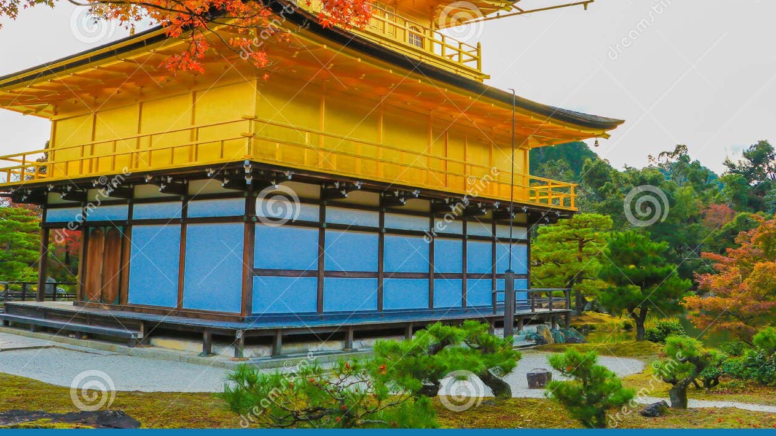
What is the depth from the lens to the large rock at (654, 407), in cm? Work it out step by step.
Opposite edges: (639, 413), (669, 406)
Actual span across the view ≈ 37.8 cm
Span in the image = √((669 - 639)² + (413 - 406)²) = 31 px
Focal length ≈ 680 px
Depth = focal length · actual span / span in the image = 680 · 37.8 / 31 = 829.2 cm
